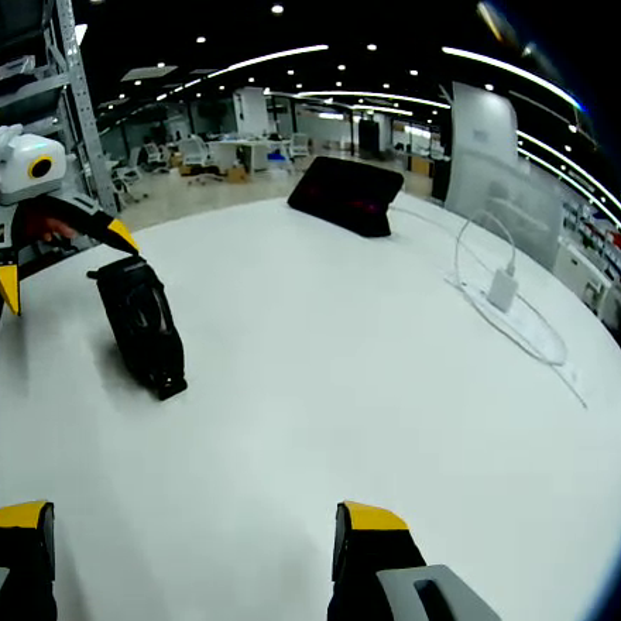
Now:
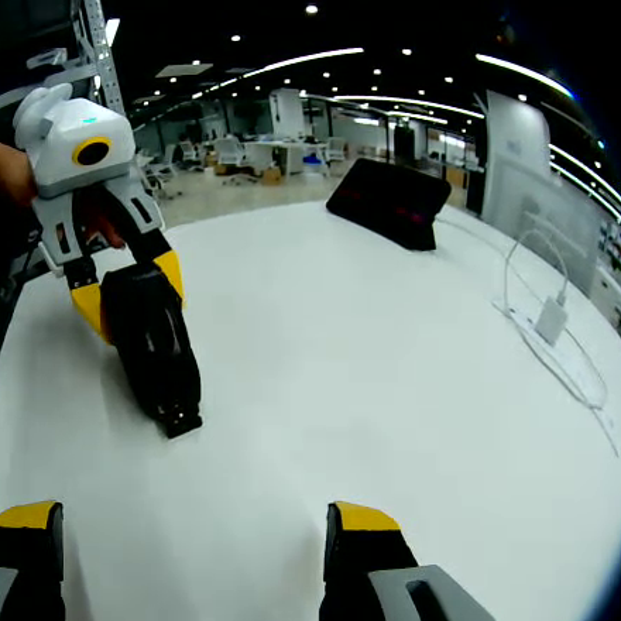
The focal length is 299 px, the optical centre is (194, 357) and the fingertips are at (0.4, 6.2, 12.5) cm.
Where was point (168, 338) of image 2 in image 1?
[156, 316]
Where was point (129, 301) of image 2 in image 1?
[121, 287]
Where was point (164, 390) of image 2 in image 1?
[153, 358]
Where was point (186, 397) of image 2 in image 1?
[172, 365]
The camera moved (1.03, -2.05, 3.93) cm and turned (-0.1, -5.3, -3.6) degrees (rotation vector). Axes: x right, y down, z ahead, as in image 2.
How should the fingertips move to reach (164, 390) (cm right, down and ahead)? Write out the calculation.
Same point in image 1: (153, 358)
Lens distortion: small
Without the rotation = (153, 358) rotated by (0.1, 5.3, 3.6) degrees = (181, 356)
Parallax in y = 356 - 390 = -34 px
Pixels from centre = 356 - 357 = -1 px
Depth = (focal length * move down - pixels from centre * move ahead) / parallax = (299 * (-2.05) - (-1) * 3.93) / (-34) = (-612.95 - (-3.93)) / (-34) = -609.02 / (-34) = 17.9 cm
Right of the camera = (x - centre x) * depth / focal length = (164 - 194) * 17.9 / 299 = -1.8 cm
Down from the camera = (y - centre y) * depth / focal length = (390 - 357) * 17.9 / 299 = 2.0 cm
Offset = (right, down, depth) - fingertips = (-1.8, 2.0, 17.9) - (0.4, 6.2, 12.5) = (-2.2, -4.2, 5.4) cm
Is that point where the fingertips would close? no
